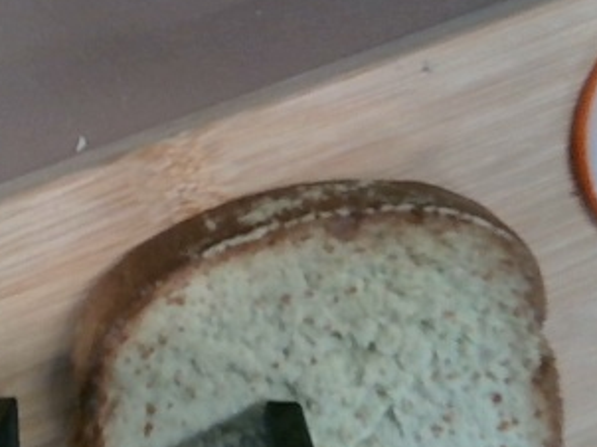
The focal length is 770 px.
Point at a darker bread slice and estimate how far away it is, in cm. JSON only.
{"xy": [378, 303], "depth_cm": 15.6}
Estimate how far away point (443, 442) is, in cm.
16.7
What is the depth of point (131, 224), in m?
0.16
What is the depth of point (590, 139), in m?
0.17
